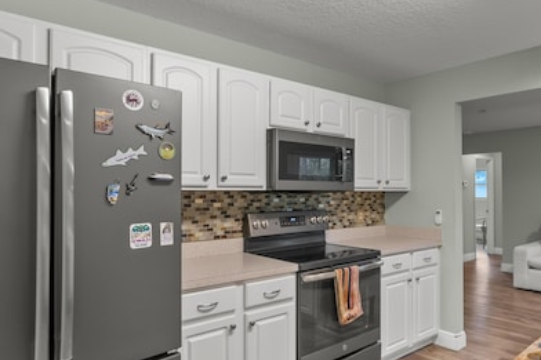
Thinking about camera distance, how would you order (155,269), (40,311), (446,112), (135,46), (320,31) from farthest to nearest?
(446,112)
(320,31)
(135,46)
(155,269)
(40,311)

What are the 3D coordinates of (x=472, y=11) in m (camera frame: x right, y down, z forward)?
(1.23, -1.02, 2.30)

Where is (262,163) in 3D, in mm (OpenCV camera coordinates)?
(-33, -108, 2721)

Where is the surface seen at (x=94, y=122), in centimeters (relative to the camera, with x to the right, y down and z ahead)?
(-62, -21, 157)

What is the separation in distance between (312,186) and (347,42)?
3.57ft

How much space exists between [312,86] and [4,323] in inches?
98.3

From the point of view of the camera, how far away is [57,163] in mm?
1467

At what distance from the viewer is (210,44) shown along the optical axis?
9.54 feet

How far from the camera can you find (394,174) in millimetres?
3542

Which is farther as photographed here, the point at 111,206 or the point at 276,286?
the point at 276,286

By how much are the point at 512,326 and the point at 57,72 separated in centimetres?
435

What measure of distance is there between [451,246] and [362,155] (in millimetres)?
1150

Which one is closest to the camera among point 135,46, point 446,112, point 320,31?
point 135,46

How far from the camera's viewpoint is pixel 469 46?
2.86 metres

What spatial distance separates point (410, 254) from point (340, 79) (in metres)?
1.68

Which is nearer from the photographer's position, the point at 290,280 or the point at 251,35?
the point at 290,280

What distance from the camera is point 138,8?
2.55 metres

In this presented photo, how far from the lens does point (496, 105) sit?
4388mm

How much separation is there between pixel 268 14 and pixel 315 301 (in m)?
1.81

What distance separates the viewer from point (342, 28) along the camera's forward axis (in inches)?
105

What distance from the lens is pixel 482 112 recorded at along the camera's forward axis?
4.91 m

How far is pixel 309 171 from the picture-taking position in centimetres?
292

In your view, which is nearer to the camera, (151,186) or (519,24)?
(151,186)
